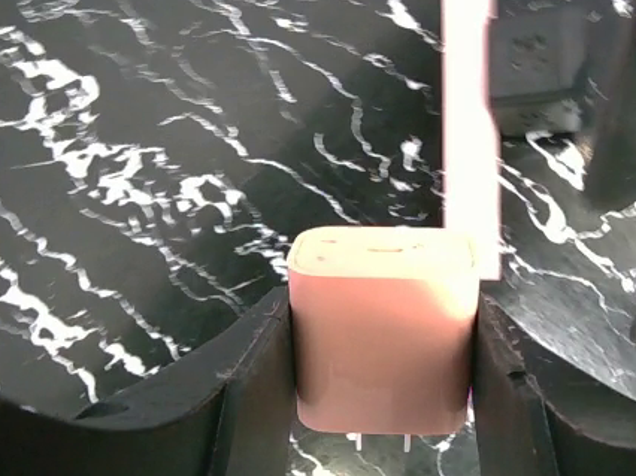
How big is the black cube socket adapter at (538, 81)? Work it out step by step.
Real size ≈ 7.2 cm
Endpoints: (538, 11), (538, 130)
Size in the image = 130 - 11 = 119 px
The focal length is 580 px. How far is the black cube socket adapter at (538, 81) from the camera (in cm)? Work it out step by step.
Distance = focal length * real size / size in the image = 580 * 7.2 / 119 = 35.1 cm
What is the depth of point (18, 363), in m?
0.380
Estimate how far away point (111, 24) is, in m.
0.420
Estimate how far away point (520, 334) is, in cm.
11.5
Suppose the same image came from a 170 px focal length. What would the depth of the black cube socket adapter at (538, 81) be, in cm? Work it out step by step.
Distance = focal length * real size / size in the image = 170 * 7.2 / 119 = 10.3 cm
